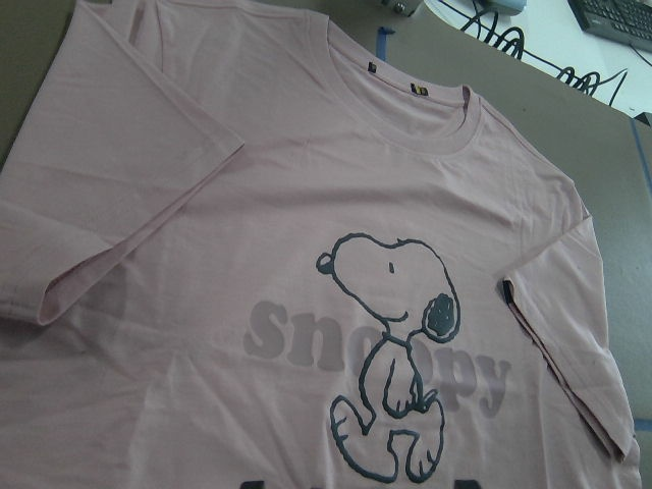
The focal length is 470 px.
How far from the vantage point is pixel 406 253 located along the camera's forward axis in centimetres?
36.0

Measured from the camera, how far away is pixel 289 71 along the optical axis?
37.5cm

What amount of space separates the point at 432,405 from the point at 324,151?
199 mm

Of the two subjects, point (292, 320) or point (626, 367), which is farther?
point (626, 367)

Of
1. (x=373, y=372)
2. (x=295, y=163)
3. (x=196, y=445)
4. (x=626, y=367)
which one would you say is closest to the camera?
(x=196, y=445)

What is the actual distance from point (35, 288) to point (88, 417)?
6.7cm

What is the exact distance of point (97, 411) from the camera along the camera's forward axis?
23.0 cm

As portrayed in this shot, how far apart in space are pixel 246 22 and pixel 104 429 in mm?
305

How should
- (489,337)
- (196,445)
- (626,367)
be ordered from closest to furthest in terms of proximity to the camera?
(196,445) < (489,337) < (626,367)

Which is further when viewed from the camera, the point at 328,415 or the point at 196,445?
the point at 328,415

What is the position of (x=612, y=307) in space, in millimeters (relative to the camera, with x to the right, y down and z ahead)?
(276, 58, 457)

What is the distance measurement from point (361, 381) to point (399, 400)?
0.030 meters

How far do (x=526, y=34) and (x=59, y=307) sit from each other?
84.1cm

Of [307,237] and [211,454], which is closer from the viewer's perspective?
[211,454]

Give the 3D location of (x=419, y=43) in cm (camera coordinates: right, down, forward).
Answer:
(9.2, -20.2, 47.0)

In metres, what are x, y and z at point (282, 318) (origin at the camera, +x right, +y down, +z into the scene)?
(-0.027, 0.044, 0.293)

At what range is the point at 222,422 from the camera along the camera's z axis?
255mm

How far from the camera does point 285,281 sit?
304mm

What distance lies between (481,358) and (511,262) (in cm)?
10.1

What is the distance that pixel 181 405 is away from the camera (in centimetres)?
24.9

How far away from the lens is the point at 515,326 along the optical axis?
0.385 m

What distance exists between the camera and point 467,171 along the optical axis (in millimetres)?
429

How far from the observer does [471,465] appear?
1.034ft
